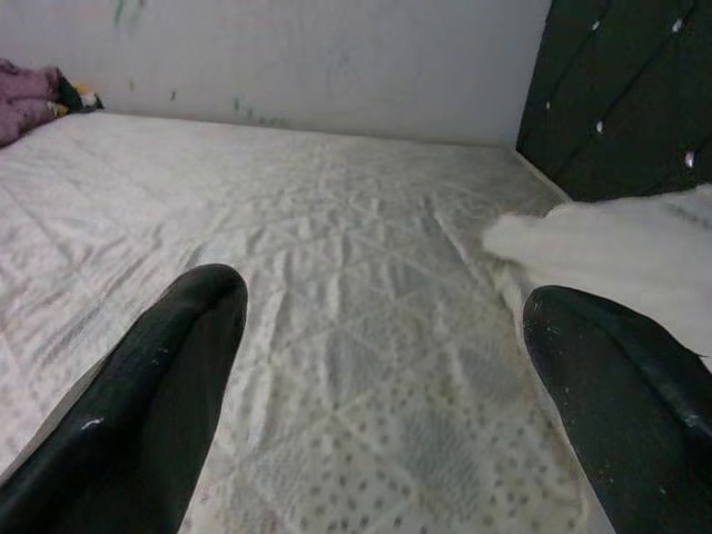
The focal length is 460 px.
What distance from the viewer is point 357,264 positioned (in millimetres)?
672

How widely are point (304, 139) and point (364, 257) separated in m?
0.660

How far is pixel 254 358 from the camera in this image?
0.475m

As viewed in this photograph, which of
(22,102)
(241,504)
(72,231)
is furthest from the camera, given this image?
(22,102)

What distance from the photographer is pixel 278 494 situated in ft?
1.139

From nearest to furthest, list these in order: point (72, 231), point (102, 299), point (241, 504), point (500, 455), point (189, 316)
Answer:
point (189, 316)
point (241, 504)
point (500, 455)
point (102, 299)
point (72, 231)

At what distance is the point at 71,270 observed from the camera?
588mm

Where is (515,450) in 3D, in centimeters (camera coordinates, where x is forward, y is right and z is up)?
(40.9, 14.3, -16.8)

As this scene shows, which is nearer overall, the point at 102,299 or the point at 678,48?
the point at 102,299

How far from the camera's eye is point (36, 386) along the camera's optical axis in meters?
0.417

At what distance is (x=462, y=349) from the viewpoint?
525 millimetres

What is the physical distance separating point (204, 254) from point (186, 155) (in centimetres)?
47.9

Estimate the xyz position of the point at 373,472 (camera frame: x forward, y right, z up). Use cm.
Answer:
(37.3, 1.2, -17.2)

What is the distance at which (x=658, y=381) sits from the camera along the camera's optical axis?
0.063 m

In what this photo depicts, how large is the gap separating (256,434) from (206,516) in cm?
7.8

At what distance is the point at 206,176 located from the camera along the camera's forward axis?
930 mm

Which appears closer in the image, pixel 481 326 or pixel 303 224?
pixel 481 326

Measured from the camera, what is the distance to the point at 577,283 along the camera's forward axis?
445mm

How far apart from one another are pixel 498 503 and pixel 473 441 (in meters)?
0.060

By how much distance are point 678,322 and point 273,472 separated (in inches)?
13.48

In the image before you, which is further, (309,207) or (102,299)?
(309,207)

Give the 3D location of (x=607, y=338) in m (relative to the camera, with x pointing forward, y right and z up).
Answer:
(0.073, 0.041, -0.012)

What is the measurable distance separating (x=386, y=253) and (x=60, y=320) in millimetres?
439
